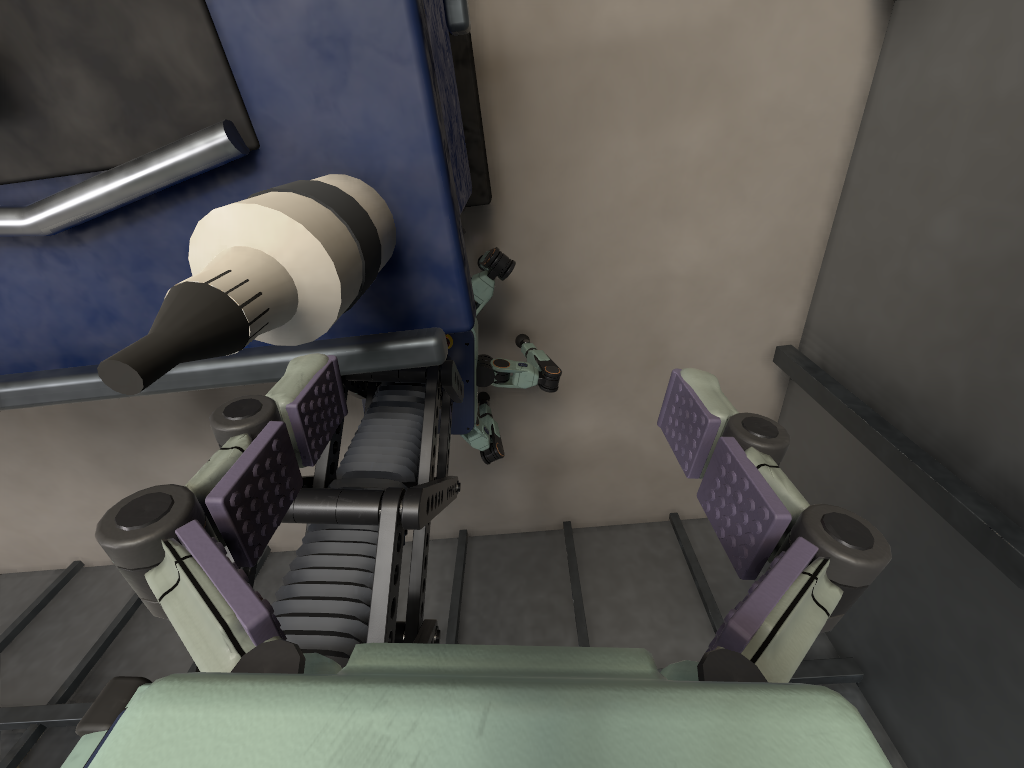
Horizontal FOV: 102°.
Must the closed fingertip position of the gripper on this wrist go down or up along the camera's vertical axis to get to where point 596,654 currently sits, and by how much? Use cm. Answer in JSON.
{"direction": "down", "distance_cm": 3.2}

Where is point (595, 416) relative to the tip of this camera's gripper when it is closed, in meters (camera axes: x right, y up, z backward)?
(0.308, -0.117, -1.394)

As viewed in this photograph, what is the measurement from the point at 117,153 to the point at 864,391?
1506 millimetres

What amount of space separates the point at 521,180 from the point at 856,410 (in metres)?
1.052

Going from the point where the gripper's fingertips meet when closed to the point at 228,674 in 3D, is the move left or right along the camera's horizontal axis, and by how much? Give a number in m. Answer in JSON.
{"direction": "left", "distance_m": 0.028}

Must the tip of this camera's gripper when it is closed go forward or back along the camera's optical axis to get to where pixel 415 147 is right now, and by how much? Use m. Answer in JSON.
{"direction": "forward", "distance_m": 0.212}

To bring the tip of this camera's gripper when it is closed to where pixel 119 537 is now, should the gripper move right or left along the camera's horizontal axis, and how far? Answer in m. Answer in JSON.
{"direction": "left", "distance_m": 0.066}

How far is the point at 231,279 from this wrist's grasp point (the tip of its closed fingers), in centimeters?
16.4

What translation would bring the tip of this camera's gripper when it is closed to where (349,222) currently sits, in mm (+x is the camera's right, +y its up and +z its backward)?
(-109, 113, -148)

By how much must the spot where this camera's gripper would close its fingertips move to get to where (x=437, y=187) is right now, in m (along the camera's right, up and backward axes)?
(-0.063, 0.174, -0.228)

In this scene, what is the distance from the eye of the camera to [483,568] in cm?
174.6

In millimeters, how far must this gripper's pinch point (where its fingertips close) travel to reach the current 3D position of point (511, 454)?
1515

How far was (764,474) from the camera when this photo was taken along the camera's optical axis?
9.5cm

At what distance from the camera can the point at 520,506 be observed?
1786 mm

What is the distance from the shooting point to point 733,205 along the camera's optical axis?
1.151m

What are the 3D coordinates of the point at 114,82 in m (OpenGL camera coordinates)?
(-0.306, 0.232, -0.323)

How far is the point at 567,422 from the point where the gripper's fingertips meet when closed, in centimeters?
143.0

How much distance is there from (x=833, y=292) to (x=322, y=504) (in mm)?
1404

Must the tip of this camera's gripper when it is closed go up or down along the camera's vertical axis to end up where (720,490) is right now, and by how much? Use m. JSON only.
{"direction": "down", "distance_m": 0.025}

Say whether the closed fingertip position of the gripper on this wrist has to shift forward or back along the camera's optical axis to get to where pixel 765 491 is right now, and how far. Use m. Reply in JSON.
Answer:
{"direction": "back", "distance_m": 0.050}
